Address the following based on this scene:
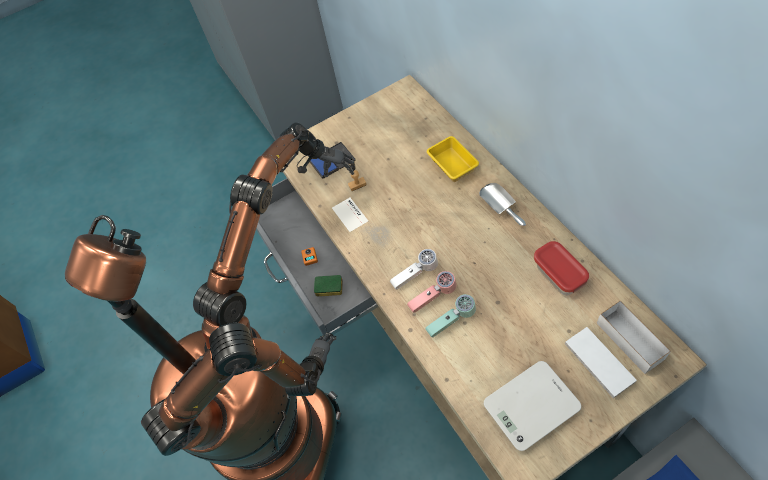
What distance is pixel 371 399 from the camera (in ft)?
8.70

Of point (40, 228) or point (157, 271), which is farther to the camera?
point (40, 228)

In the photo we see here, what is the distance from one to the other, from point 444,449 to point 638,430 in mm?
762

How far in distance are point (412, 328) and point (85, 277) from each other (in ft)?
3.11

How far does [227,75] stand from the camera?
3853 millimetres

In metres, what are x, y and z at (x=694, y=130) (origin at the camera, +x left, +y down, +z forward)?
(-0.652, -0.230, 1.264)

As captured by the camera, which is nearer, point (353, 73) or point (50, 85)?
point (353, 73)

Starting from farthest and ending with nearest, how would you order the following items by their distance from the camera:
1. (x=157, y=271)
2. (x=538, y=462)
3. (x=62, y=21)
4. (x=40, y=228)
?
(x=62, y=21) → (x=40, y=228) → (x=157, y=271) → (x=538, y=462)

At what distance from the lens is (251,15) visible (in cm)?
283.3

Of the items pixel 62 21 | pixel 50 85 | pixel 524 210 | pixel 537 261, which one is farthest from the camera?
pixel 62 21

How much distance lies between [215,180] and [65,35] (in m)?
2.00

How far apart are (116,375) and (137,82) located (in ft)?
6.79

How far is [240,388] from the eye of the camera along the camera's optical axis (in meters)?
1.71

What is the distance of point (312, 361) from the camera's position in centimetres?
167.5

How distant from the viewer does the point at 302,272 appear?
2.17 meters

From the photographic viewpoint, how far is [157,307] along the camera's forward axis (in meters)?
3.04

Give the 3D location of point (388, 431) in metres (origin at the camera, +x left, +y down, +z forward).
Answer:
(-0.019, 0.817, 2.568)

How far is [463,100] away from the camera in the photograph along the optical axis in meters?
2.14

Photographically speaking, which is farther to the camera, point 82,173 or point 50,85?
point 50,85

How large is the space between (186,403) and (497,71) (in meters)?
1.28

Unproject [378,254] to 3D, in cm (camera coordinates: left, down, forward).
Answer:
(1.8, 4.8, 199.0)

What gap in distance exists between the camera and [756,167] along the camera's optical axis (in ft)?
3.85

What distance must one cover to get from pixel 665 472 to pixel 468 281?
81.4 cm
